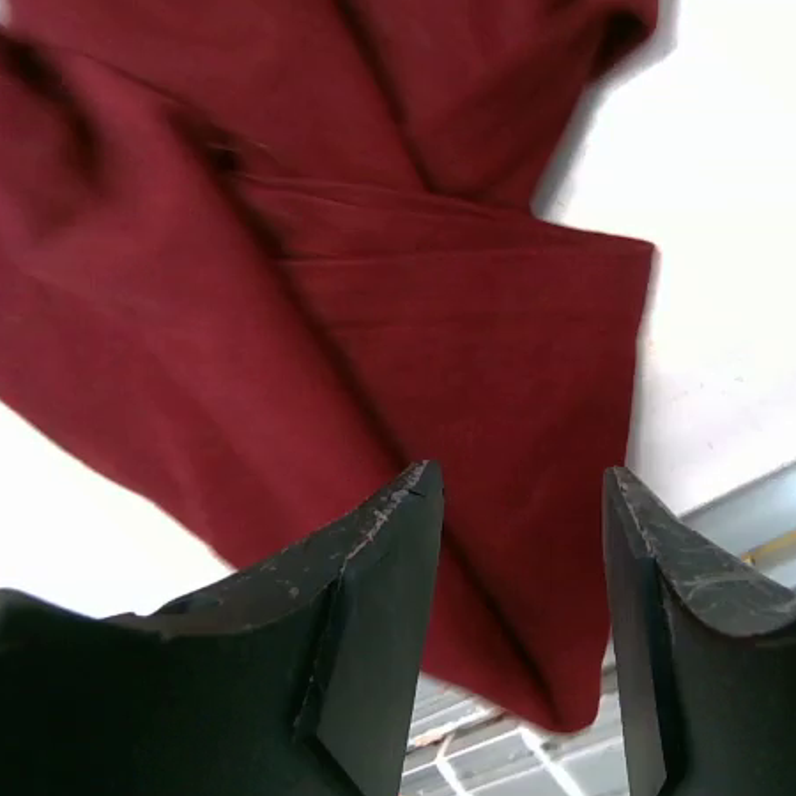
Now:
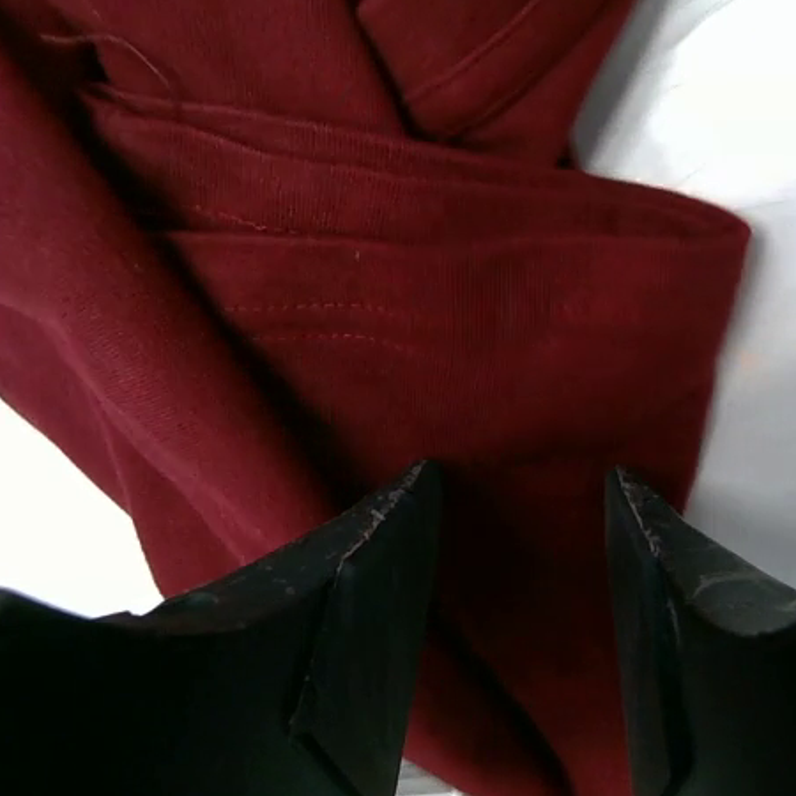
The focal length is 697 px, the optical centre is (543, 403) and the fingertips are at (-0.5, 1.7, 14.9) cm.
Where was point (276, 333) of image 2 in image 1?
[347, 328]
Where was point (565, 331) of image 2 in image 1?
[540, 318]
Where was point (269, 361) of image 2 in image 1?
[341, 349]
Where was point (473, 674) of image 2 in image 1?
[472, 597]
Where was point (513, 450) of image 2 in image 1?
[502, 414]
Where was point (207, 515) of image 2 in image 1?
[276, 480]
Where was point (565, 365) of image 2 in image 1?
[537, 349]
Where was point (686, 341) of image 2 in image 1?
[617, 326]
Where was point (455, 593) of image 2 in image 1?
[459, 532]
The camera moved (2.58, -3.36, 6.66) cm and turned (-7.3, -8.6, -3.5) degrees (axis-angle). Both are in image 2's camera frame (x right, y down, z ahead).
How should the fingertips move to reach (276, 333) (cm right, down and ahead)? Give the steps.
Match in image 1: (347, 328)
Lens distortion: small
With the camera's turn undone = (347, 328) rotated by (7.3, 8.6, 3.5) degrees = (461, 231)
Disparity in x = 461 - 276 = 185 px
Pixels from centre = 461 - 543 = -82 px
Depth = (focal length * move right - pixels from centre * move ahead) / disparity = (697 * 2.58 - (-82) * 6.66) / 185 = (1798.26 - (-546.12)) / 185 = 2344.38 / 185 = 12.7 cm
Right of the camera = (x - centre x) * depth / focal length = (276 - 543) * 12.7 / 697 = -4.9 cm
Down from the camera = (y - centre y) * depth / focal length = (333 - 403) * 12.7 / 697 = -1.3 cm
Offset = (right, down, depth) - fingertips = (-4.9, -1.3, 12.7) - (-0.5, 1.7, 14.9) = (-4.4, -3.0, -2.2) cm
Is that point where the fingertips would close? no
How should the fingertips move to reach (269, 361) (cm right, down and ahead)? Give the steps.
Match in image 1: (341, 349)
Lens distortion: small
With the camera's turn undone = (341, 349) rotated by (7.3, 8.6, 3.5) degrees = (454, 252)
Disparity in x = 454 - 269 = 185 px
Pixels from centre = 454 - 543 = -89 px
Depth = (focal length * move right - pixels from centre * move ahead) / disparity = (697 * 2.58 - (-89) * 6.66) / 185 = (1798.26 - (-592.74)) / 185 = 2391 / 185 = 12.9 cm
Right of the camera = (x - centre x) * depth / focal length = (269 - 543) * 12.9 / 697 = -5.1 cm
Down from the camera = (y - centre y) * depth / focal length = (361 - 403) * 12.9 / 697 = -0.8 cm
Offset = (right, down, depth) - fingertips = (-5.1, -0.8, 12.9) - (-0.5, 1.7, 14.9) = (-4.6, -2.5, -2.0) cm
Is that point where the fingertips would close? no
